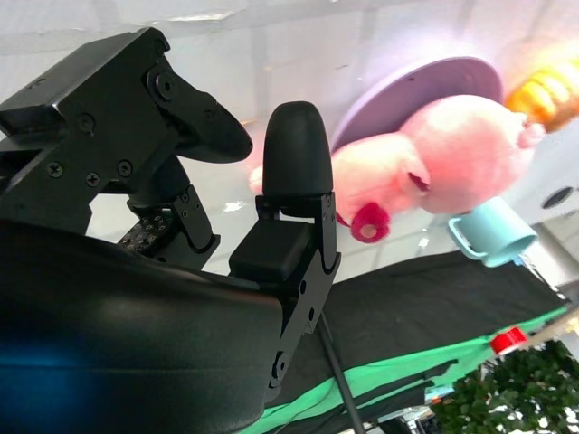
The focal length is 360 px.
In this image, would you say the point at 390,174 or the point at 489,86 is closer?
the point at 390,174

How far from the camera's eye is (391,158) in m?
0.295

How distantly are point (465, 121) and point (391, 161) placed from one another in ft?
0.205

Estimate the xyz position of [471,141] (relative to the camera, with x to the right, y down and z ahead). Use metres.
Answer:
(0.138, -0.060, 0.271)

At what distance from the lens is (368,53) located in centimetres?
29.1

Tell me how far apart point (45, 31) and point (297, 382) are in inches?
29.02

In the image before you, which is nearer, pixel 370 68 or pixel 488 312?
pixel 370 68

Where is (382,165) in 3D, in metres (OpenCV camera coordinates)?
(0.075, -0.044, 0.295)

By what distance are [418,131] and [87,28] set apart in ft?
0.804

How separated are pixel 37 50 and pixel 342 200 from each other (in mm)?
234

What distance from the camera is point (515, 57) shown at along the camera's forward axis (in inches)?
13.88

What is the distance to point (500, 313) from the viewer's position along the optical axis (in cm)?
98.5

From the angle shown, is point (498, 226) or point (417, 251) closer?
point (498, 226)

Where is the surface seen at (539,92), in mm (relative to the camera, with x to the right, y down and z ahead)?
(249, -128, 354)

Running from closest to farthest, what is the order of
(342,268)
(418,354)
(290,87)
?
(290,87) → (342,268) → (418,354)

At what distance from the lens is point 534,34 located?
0.340 m

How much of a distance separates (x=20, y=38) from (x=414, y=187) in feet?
0.926

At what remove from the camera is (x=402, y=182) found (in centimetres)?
29.4

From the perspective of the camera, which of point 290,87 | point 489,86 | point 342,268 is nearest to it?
point 290,87

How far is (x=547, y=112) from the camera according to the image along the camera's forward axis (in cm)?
35.3

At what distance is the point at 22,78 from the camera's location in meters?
0.214

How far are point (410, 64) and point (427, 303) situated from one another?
777 mm

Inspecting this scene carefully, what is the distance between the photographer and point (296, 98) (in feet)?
0.981
